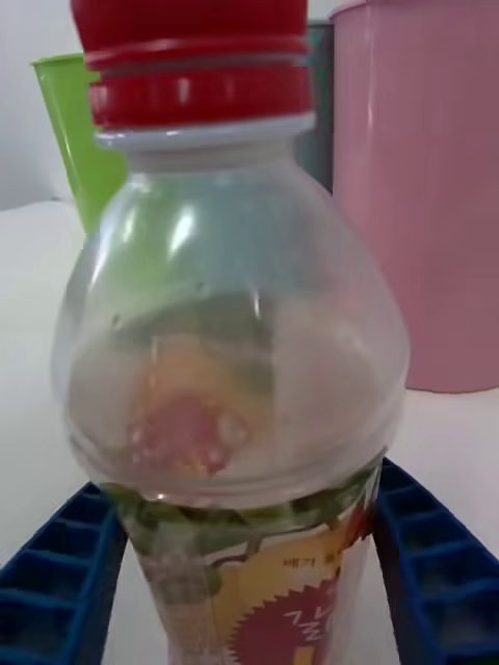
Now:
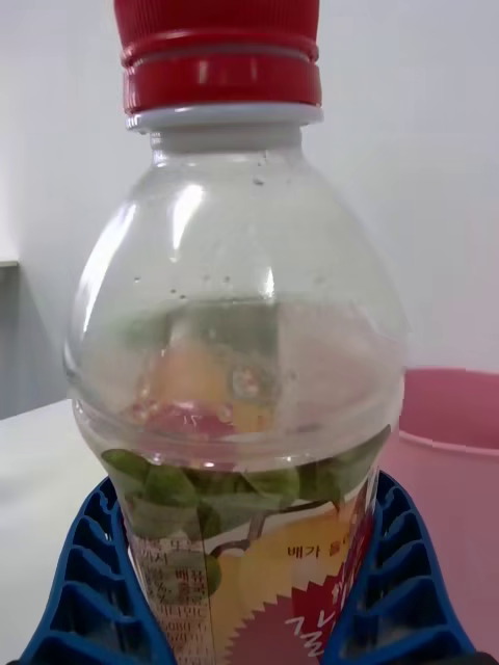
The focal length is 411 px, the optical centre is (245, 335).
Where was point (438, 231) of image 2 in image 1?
out of view
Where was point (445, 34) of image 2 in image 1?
out of view
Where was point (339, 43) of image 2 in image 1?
out of view
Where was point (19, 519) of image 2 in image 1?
out of view
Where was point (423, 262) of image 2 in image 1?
out of view
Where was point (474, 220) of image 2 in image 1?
out of view
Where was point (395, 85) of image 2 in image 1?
out of view
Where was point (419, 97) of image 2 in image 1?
out of view
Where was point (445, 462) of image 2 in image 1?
[474, 17]
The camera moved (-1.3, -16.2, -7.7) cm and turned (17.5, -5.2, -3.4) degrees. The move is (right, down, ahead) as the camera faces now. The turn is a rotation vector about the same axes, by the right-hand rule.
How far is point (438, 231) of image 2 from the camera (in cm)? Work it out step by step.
In image 1: out of view, so can't triangulate
Depth by eye: about 45.6 cm
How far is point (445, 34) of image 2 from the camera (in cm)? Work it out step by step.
In image 1: out of view, so can't triangulate
Depth by eye: about 42.3 cm
